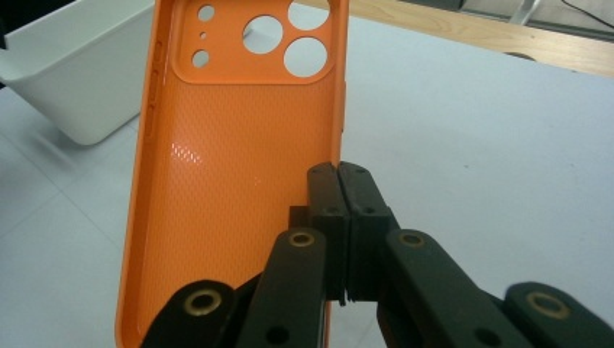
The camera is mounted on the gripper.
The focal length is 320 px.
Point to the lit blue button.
This image doesn't seem to have a lit blue button in it.
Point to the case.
(233, 180)
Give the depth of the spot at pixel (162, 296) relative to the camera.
5.5 inches
